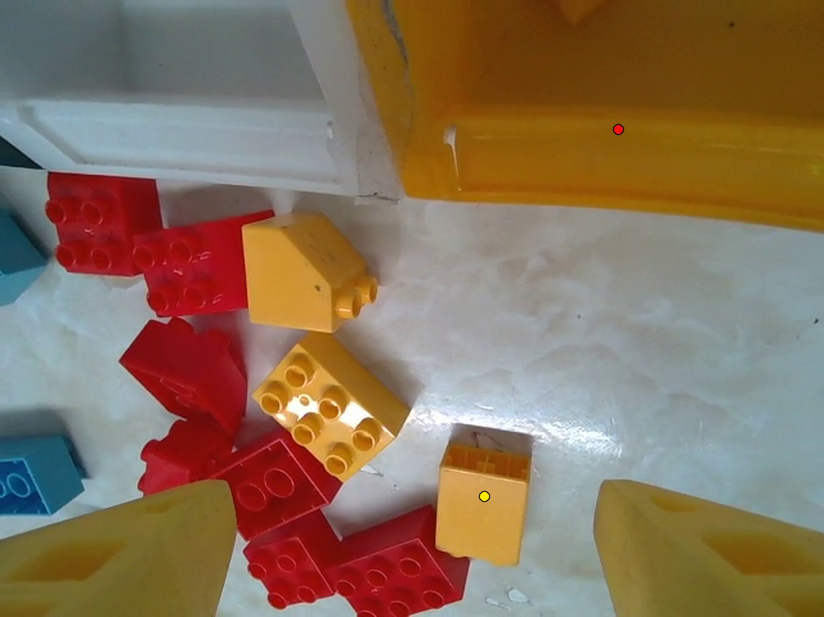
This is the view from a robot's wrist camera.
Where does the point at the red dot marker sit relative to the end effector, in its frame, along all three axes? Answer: Right: 0.044 m / up: 0.061 m / forward: 0.045 m
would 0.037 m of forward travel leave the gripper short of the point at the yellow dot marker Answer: Yes
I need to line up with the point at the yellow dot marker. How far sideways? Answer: Right: 0.025 m
